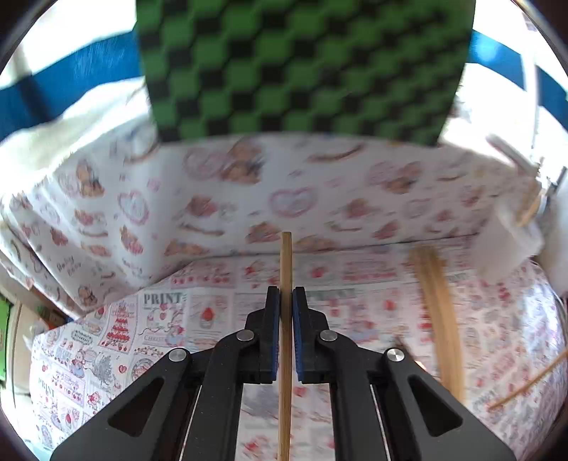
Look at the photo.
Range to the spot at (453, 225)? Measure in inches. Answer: Roughly 10.0 in
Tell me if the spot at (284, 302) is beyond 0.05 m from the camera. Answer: Yes
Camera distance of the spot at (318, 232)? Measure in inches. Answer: Roughly 9.0 in
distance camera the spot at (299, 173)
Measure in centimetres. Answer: Roughly 16.6 cm
